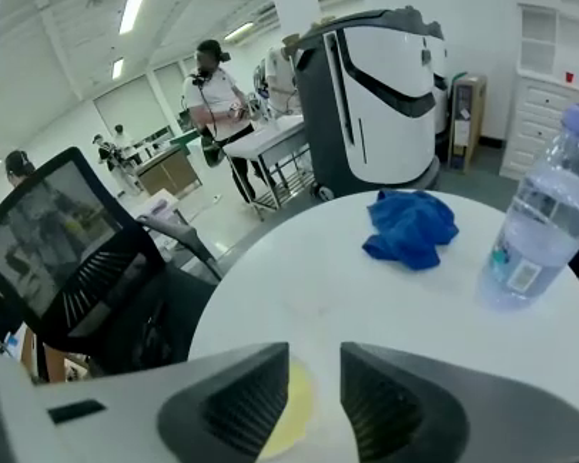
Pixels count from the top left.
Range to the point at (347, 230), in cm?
roughly 31.5 cm
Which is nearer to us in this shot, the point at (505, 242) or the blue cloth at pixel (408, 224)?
the point at (505, 242)
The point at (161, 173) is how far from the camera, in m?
roughly 2.852 m
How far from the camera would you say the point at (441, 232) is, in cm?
roughly 21.6 cm
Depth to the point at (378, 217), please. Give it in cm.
roughly 29.2 cm
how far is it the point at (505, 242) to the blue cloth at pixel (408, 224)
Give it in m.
roughly 0.109 m
